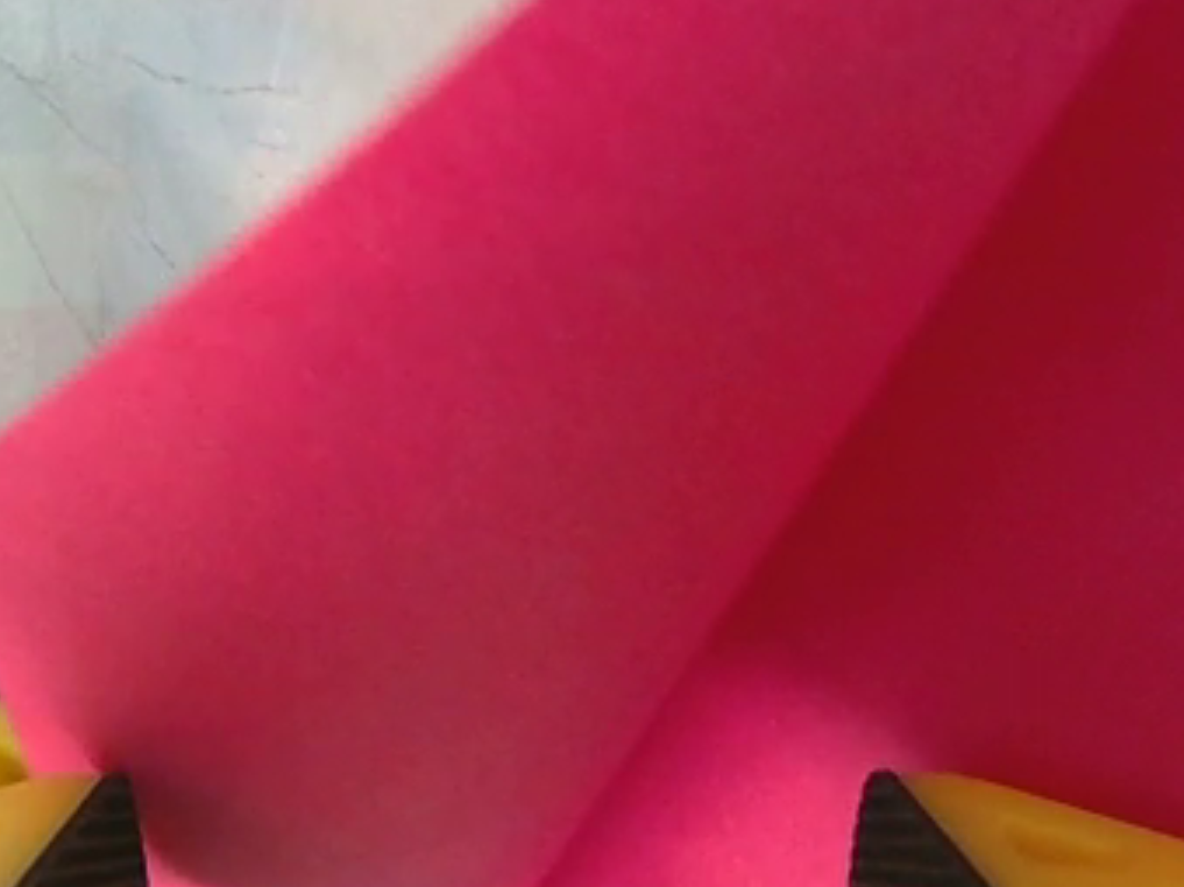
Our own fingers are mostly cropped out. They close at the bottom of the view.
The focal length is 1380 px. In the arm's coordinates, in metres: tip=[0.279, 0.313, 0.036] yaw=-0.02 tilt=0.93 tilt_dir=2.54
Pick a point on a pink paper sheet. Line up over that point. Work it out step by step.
Pink paper sheet: at (375, 543)
Going straight down, the gripper lands at: (724, 768)
Gap right in the picture ~ -0.004 m
Gap up in the picture ~ 0.021 m
Picture right, in the arm's axes = (cos(yaw), sin(yaw)) = (cos(-0.02), sin(-0.02)) = (1.000, -0.020)
Picture up, in the arm's axes = (-sin(yaw), cos(yaw)) = (0.020, 1.000)
Move = gap right * picture right + gap up * picture up = -0.004 * (1.000, -0.020) + 0.021 * (0.020, 1.000) = (-0.004, 0.021) m
New position = tip + move = (0.279, 0.313) + (-0.004, 0.021) = (0.275, 0.334) m
Length of the move = sqrt((-0.004)**2 + 0.021**2) = 0.021 m
Lined up before the move (within 0.02 m)? 0.021 >= 0.02, so no
